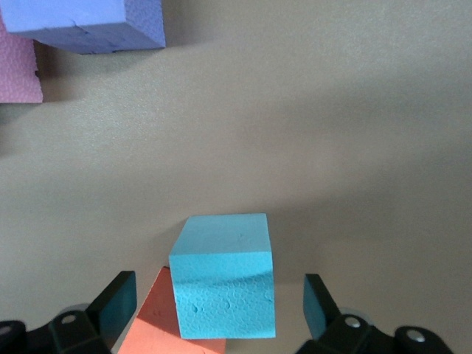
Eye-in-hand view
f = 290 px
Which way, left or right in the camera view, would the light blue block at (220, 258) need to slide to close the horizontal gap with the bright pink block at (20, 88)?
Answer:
left
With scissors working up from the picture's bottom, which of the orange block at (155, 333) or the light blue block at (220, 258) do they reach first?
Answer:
the orange block
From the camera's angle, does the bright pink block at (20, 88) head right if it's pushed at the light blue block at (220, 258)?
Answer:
yes
